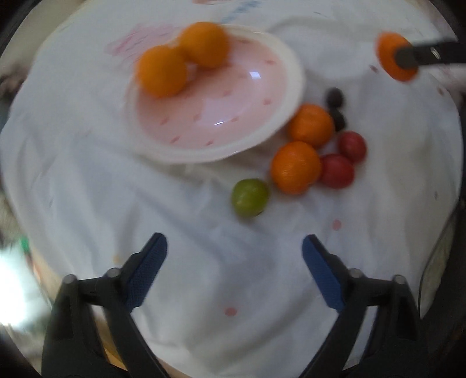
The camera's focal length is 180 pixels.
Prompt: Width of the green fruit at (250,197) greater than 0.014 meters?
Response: yep

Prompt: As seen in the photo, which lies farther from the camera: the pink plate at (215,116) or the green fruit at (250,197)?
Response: My answer is the pink plate.

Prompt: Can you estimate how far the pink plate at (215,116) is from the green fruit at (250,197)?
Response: Looks like 9.2 centimeters.

